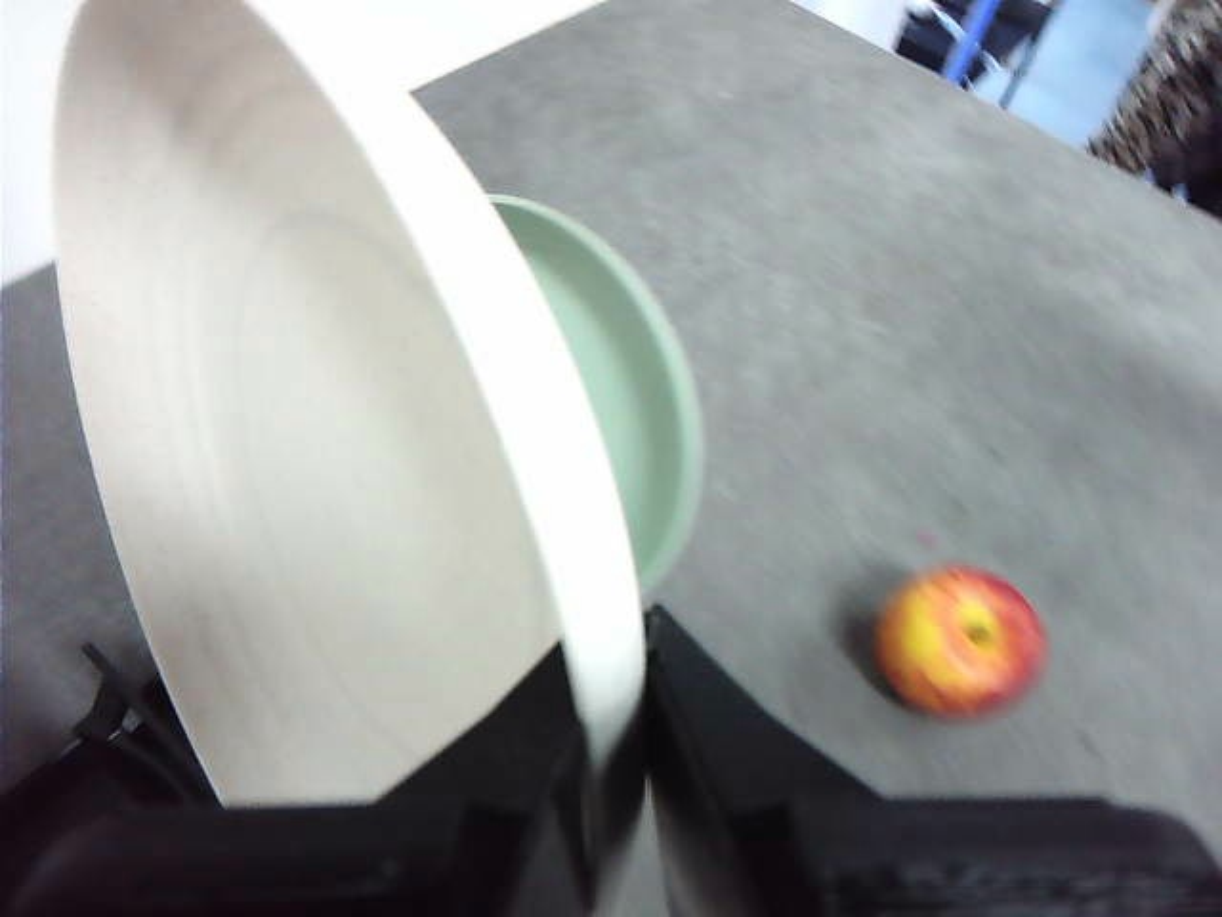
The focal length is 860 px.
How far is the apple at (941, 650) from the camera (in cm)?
41.9
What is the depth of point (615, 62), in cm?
77.9
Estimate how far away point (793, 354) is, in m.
0.592
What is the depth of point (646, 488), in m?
0.382
